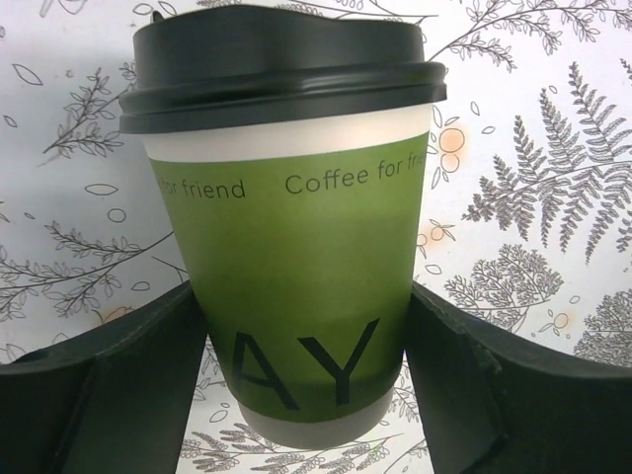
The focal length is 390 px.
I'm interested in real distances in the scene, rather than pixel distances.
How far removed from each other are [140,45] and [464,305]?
0.178m

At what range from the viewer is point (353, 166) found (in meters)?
0.082

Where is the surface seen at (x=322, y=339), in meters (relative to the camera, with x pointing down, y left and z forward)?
(0.026, -0.004, 0.102)

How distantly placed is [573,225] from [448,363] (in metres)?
0.153

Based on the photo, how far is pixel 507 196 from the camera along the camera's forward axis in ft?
0.620

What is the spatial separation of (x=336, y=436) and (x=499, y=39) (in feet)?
0.584

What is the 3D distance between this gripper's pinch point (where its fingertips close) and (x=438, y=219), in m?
0.077

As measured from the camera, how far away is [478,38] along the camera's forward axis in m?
0.170

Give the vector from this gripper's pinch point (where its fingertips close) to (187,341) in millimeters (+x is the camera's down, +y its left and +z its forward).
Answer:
(13, 36, -29)

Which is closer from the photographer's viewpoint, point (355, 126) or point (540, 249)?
point (355, 126)

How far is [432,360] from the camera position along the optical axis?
109 millimetres

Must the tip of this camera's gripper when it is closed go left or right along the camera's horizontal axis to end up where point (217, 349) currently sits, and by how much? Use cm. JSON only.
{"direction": "left", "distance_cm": 2.7}

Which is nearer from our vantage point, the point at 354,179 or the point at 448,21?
the point at 354,179

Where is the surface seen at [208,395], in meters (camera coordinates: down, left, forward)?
(0.071, 0.045, 0.176)

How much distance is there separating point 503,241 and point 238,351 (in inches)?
5.82

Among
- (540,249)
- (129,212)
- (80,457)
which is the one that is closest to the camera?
(80,457)

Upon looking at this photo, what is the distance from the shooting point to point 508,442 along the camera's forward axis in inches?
2.70

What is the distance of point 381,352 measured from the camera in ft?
0.377

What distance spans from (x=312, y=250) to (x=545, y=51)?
168 millimetres

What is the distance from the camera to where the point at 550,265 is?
0.666ft

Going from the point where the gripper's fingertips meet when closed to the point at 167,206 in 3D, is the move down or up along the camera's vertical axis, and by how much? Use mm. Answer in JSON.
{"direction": "up", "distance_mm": 27}

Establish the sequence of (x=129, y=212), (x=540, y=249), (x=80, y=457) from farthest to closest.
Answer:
(x=540, y=249)
(x=129, y=212)
(x=80, y=457)

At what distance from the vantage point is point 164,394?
10.2 cm

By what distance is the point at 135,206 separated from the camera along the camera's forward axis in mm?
153

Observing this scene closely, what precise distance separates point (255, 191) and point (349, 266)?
0.029m

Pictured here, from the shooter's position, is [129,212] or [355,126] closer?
[355,126]

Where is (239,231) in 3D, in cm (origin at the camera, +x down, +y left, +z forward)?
(-0.2, 1.6, 8.8)
